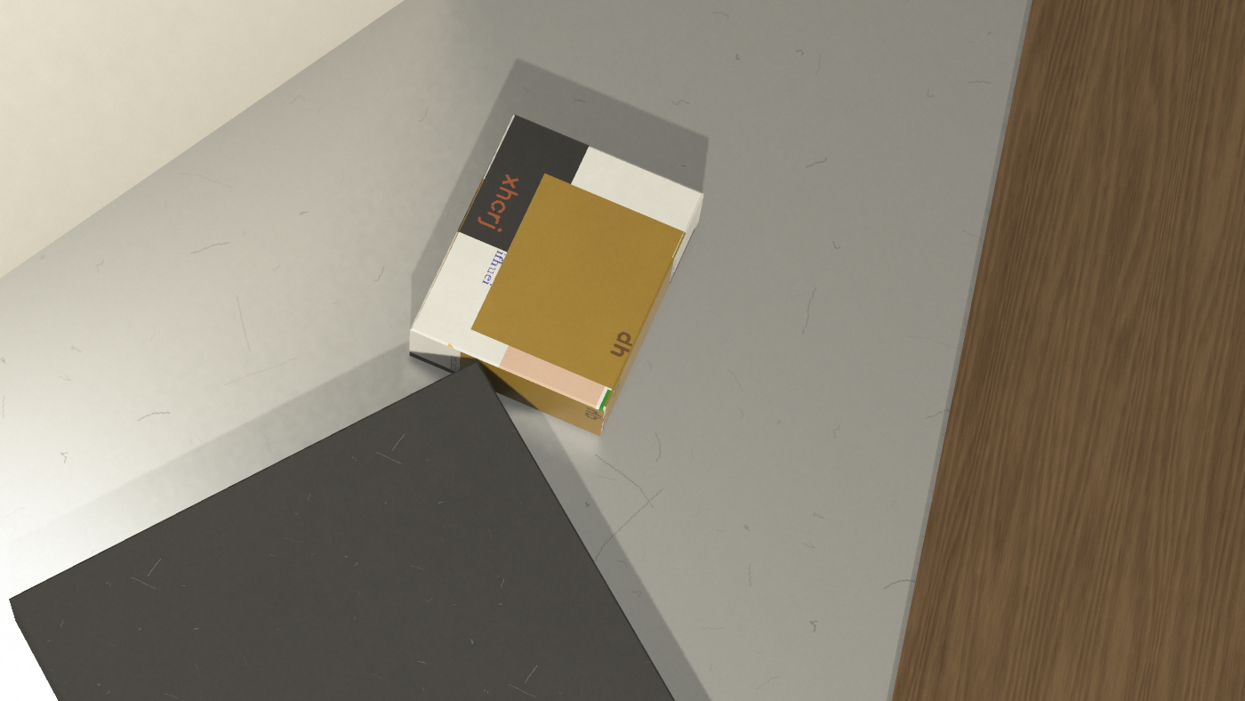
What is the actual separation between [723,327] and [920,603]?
0.974 m

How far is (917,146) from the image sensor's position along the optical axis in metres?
1.505

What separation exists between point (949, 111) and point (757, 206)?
0.269 ft

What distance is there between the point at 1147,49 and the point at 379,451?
123.1 centimetres

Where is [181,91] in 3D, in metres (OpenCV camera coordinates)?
(-0.155, -0.091, 1.439)

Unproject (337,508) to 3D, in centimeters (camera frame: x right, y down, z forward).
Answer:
(-9.9, 5.5, 141.4)

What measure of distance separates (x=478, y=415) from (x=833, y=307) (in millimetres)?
143

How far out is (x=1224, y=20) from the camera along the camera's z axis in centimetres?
256.9

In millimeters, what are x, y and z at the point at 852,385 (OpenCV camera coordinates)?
(83, 13, 1471)

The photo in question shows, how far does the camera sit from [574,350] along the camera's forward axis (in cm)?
144.0

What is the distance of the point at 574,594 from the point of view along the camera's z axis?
140.8 centimetres

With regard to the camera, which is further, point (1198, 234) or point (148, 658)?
point (1198, 234)

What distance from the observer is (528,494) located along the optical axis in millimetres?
1420

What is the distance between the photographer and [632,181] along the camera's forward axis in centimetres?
146.3

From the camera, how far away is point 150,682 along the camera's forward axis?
138.9 cm

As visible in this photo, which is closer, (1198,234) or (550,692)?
(550,692)

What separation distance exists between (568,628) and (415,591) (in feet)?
0.178

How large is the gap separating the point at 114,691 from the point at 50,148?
18.7cm

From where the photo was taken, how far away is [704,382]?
1468mm

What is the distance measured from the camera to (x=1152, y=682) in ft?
7.930
